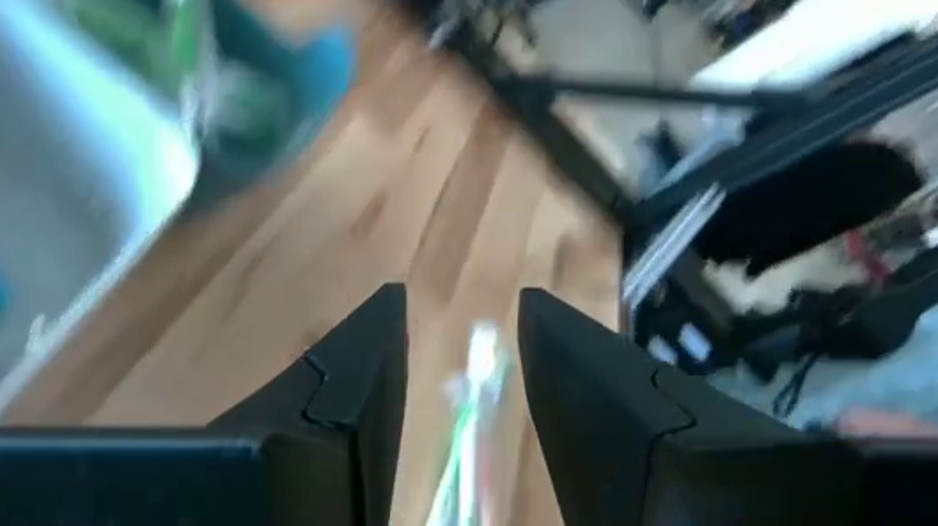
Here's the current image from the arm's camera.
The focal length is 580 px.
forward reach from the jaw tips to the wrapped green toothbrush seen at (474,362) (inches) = 9
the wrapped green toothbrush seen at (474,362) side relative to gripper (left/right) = right
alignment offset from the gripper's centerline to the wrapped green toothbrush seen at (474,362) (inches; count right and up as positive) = 1, -7
